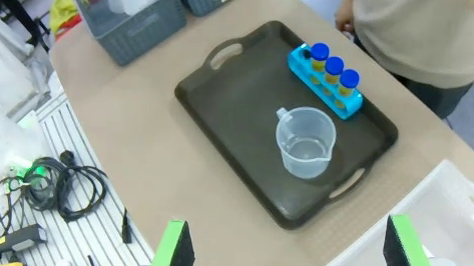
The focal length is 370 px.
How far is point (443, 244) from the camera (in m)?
0.591
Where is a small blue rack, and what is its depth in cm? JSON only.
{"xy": [344, 105], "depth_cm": 67.2}
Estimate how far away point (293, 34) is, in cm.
77.9
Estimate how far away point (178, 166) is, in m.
0.696
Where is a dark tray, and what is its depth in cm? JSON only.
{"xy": [232, 96], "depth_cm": 75.0}
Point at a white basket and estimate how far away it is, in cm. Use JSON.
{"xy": [461, 228], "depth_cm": 59.9}
